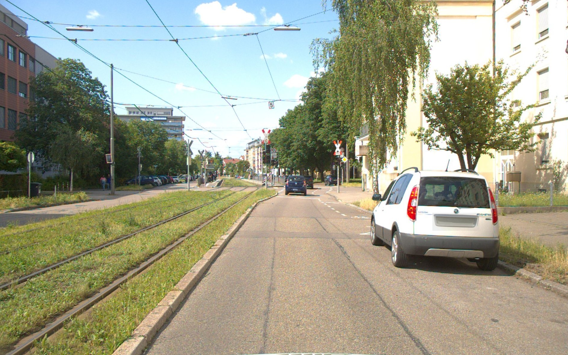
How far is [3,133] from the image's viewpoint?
6340 cm

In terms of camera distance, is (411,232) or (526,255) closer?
(411,232)

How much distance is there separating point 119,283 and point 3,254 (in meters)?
3.31

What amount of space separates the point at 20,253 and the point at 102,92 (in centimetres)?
5037

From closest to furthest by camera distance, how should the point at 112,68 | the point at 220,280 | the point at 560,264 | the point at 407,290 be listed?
the point at 407,290 < the point at 220,280 < the point at 560,264 < the point at 112,68

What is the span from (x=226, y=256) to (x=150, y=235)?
3.63 m

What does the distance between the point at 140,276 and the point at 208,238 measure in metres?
3.48

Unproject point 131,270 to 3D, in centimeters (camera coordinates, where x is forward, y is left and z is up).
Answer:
(776, 244, -143)

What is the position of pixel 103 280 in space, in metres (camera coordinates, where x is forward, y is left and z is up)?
(6.86, 2.56, -1.39)

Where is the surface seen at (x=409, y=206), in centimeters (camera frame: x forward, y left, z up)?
(788, -206, -46)

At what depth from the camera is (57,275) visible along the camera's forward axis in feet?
23.9

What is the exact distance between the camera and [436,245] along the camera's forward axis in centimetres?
763

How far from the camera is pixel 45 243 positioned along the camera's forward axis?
10.3m

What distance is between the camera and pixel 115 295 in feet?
20.6

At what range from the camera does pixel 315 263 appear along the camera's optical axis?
8505mm

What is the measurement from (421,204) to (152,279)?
4332 mm

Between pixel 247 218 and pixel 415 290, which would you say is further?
pixel 247 218

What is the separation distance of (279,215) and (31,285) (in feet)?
40.3

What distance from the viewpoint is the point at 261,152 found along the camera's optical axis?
42.1 meters

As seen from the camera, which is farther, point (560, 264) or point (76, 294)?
point (560, 264)

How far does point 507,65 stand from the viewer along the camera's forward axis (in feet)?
95.9

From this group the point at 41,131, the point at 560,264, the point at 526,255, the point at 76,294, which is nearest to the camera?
the point at 76,294

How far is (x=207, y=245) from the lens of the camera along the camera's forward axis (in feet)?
32.4
